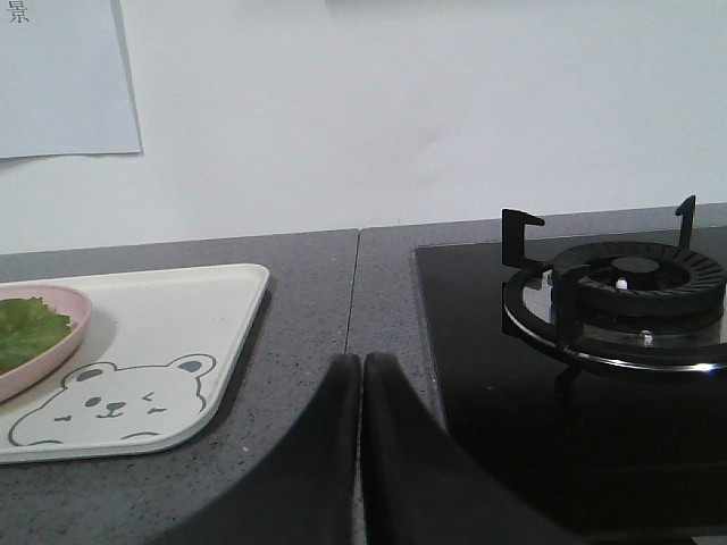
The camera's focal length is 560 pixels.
* **depth reading for the surface at (x=390, y=291):** 510 mm.
* **distant one of the surface at (x=294, y=358), the surface at (x=446, y=225):** The surface at (x=446, y=225).
* **camera-to-surface at (x=419, y=409) distance:** 93 mm.
* **the surface at (x=308, y=518) distance from lens:** 62 mm.
* **the surface at (x=406, y=260) camera range:** 580 mm.
* **the surface at (x=245, y=135) depth:** 668 mm.
